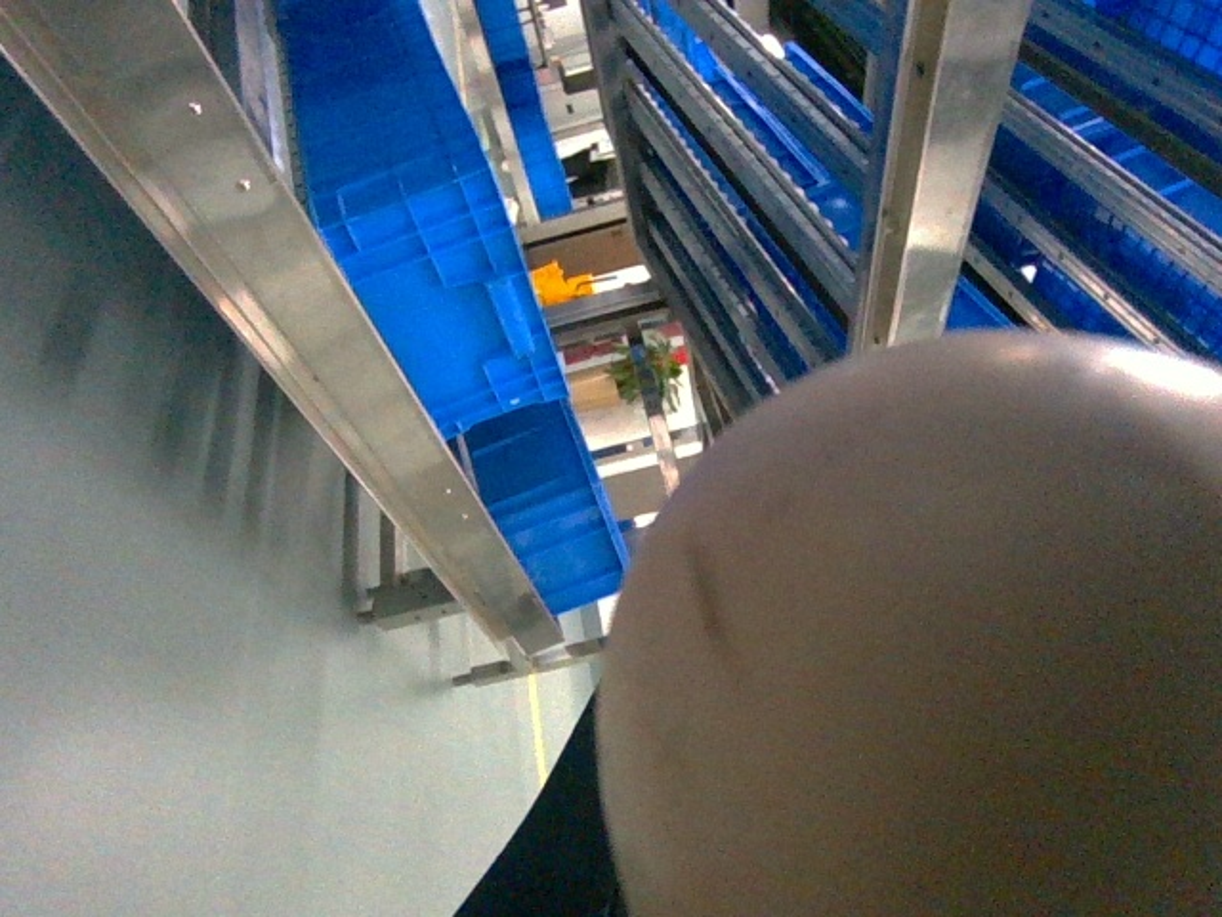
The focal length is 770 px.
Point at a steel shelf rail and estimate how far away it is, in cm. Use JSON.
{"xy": [121, 71], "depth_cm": 45.9}
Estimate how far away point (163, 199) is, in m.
0.528
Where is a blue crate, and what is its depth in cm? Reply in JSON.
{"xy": [569, 533], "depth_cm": 107.0}
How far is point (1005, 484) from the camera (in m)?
0.070
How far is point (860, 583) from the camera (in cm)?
7.1
